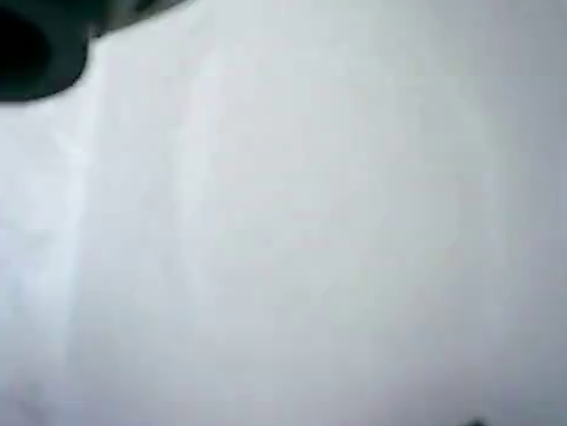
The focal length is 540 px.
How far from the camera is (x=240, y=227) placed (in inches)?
3.29

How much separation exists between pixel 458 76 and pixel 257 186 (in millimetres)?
47

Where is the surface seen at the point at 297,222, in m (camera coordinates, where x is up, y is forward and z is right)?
(-0.002, 0.086, 0.002)

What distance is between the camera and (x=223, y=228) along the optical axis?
0.083 meters

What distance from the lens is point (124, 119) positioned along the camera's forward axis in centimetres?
8.2

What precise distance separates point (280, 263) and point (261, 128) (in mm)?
23

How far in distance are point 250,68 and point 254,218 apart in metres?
0.026

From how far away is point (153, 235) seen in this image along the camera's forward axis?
0.079 metres

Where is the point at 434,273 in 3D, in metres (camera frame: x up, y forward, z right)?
(-0.010, 0.091, 0.025)

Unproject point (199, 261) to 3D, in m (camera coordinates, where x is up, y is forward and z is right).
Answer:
(-0.007, 0.080, -0.012)

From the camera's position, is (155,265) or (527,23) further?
(527,23)

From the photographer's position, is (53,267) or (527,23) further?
(527,23)

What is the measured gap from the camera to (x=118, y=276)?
7.7cm

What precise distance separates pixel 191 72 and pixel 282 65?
16mm

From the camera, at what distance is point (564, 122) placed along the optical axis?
0.355ft

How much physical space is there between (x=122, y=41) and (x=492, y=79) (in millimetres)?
70

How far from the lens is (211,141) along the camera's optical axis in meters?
0.086

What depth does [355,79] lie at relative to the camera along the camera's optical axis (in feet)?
0.317

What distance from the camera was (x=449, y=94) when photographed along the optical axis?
0.102 m
